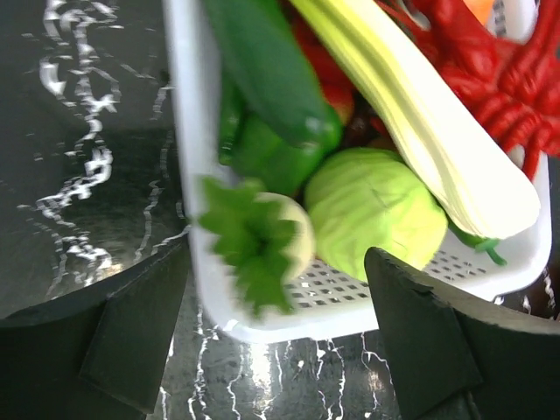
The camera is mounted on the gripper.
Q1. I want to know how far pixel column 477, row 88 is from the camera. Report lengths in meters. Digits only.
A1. 0.207

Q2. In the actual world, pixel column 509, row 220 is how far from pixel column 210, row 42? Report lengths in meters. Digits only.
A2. 0.212

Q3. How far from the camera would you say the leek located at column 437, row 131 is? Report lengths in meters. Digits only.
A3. 0.190

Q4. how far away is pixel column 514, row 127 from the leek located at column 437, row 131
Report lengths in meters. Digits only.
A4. 0.061

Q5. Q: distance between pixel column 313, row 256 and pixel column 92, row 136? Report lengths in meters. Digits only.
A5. 0.197

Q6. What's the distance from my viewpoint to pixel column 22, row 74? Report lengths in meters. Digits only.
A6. 0.256

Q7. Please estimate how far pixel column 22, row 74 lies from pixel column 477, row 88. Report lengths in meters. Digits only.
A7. 0.321

